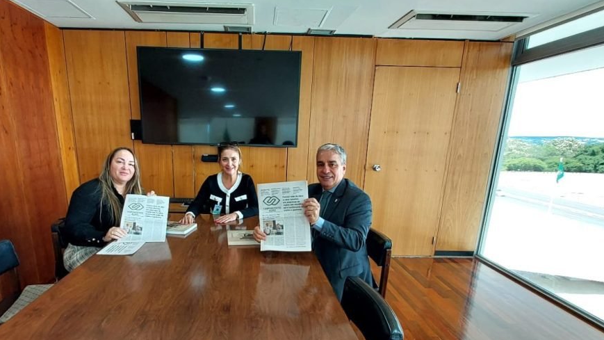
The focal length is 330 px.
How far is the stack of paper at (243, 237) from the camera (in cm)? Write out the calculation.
Endpoints: (227, 243), (259, 243)
Physical size ≈ 18.7 cm
Apparent size = 259 - 227 = 32 px
Depth = focal length * physical size / apparent size = 330 * 18.7 / 32 = 192.8 cm
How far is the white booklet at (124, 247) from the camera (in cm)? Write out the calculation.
Endpoints: (97, 253), (145, 242)
Physical size ≈ 26.2 cm
Apparent size = sqrt((145 - 97)^2 + (253 - 242)^2) = 49 px
Depth = focal length * physical size / apparent size = 330 * 26.2 / 49 = 176.4 cm
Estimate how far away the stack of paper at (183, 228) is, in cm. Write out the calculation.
Endpoints: (166, 228), (196, 229)
Physical size ≈ 18.7 cm
Apparent size = sqrt((196 - 166)^2 + (229 - 228)^2) = 30 px
Depth = focal length * physical size / apparent size = 330 * 18.7 / 30 = 205.7 cm
